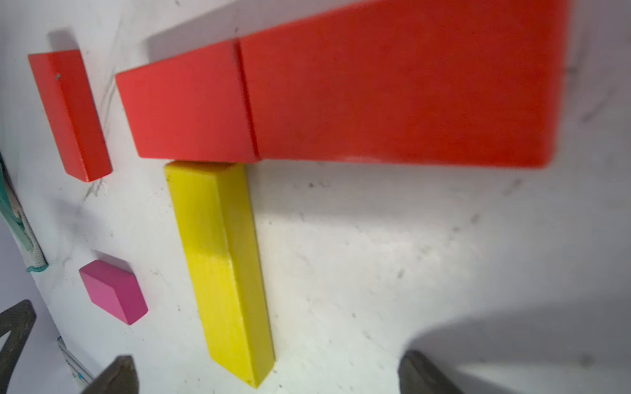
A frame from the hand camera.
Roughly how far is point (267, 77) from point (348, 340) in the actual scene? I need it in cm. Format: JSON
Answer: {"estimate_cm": 8.5}
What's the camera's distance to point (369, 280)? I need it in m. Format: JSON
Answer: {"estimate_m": 0.100}
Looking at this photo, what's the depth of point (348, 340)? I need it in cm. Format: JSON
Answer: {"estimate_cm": 11.4}
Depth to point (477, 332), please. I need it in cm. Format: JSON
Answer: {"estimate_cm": 8.9}
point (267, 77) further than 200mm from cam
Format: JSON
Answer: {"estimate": false}
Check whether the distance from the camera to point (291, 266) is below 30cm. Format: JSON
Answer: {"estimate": true}
